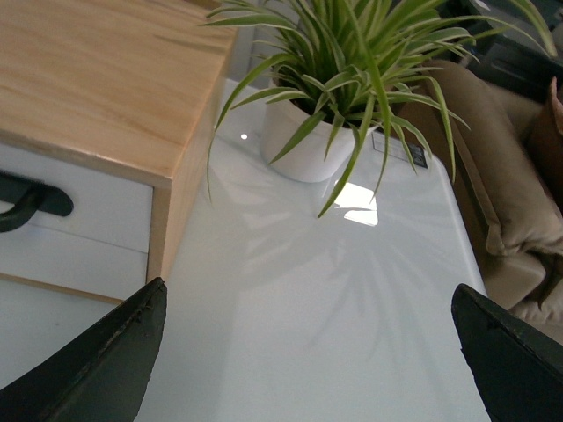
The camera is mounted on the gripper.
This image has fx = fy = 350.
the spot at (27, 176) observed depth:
8.7 inches
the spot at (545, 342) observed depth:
2.9 inches
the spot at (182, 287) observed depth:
15.9 inches
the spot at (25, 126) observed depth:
8.0 inches
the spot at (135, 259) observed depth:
11.1 inches
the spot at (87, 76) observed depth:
9.8 inches
